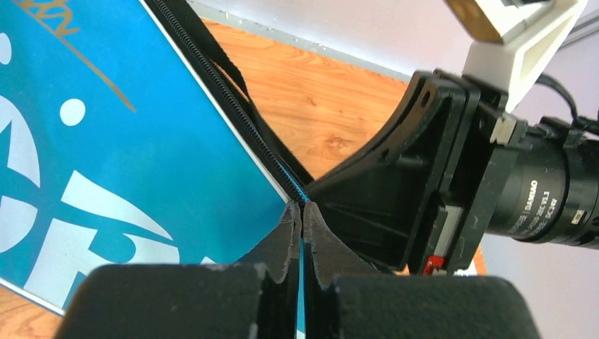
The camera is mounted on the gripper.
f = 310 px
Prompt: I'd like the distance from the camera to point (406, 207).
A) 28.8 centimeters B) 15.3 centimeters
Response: B)

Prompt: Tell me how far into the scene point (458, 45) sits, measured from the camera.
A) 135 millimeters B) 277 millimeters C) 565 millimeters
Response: C)

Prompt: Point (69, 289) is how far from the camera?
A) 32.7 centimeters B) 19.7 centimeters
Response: B)

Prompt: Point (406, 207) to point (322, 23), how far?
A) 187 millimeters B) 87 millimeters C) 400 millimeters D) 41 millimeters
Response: C)

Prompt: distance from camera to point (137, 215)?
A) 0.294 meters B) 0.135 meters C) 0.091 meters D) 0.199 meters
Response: D)

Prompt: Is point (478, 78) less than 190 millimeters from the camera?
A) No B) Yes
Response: B)

